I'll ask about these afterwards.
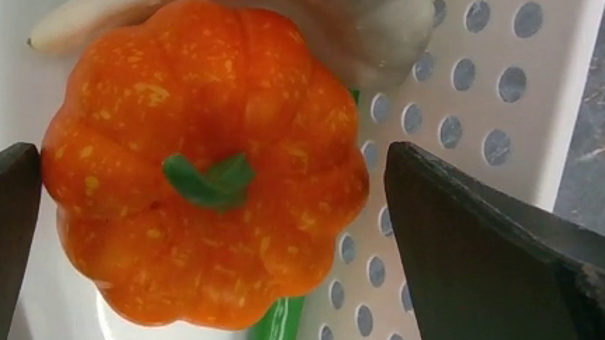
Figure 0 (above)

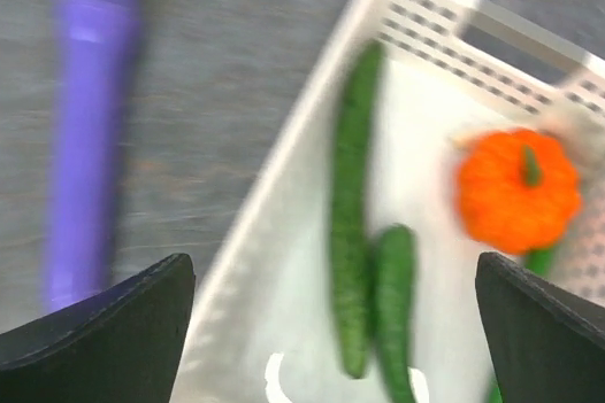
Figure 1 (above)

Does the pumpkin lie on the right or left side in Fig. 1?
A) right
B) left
A)
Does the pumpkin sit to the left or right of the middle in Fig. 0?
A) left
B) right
A)
